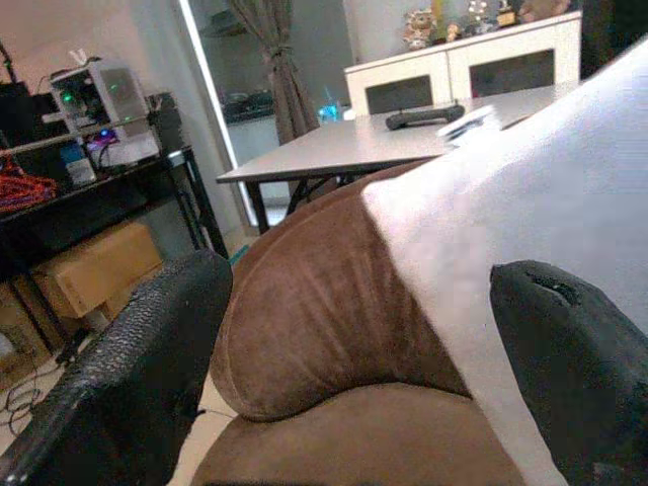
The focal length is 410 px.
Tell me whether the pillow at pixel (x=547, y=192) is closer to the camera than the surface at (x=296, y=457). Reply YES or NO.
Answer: YES
